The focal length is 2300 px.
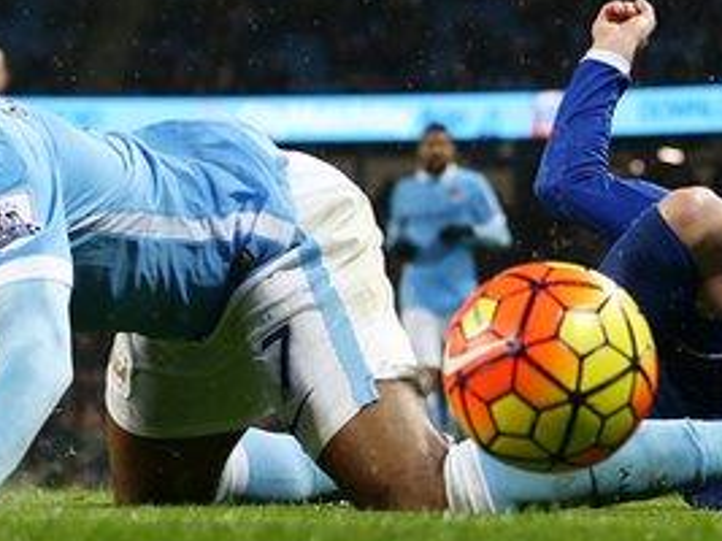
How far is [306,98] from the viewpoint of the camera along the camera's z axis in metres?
23.8

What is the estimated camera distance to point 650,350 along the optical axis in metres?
4.37

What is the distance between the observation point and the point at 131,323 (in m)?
4.98

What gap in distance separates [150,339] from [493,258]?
17082 millimetres

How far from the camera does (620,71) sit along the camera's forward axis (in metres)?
5.33

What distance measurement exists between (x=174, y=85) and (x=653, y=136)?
5.43 meters

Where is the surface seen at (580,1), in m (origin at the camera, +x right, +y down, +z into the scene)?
(2.38, -2.92, 25.03)

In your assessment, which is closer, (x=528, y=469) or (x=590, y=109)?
(x=528, y=469)

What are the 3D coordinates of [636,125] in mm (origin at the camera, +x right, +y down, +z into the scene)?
(2657, -1395, 22218)

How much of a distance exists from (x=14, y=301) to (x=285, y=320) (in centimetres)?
101

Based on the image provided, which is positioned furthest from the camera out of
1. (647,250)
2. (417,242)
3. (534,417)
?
(417,242)

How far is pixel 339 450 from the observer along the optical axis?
16.6 ft

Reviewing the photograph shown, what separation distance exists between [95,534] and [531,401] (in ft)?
3.24

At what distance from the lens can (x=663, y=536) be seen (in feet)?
12.4

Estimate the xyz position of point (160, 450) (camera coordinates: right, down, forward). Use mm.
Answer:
(-487, 438, 5586)

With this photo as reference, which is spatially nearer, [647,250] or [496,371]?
[496,371]

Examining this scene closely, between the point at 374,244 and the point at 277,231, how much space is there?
376 millimetres

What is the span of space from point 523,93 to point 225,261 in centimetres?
1863

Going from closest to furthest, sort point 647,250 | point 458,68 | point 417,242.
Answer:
point 647,250, point 417,242, point 458,68

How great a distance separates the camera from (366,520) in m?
4.07

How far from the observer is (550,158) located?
5.37 metres

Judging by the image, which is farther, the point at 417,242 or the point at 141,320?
the point at 417,242

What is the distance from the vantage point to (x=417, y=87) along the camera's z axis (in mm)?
24684
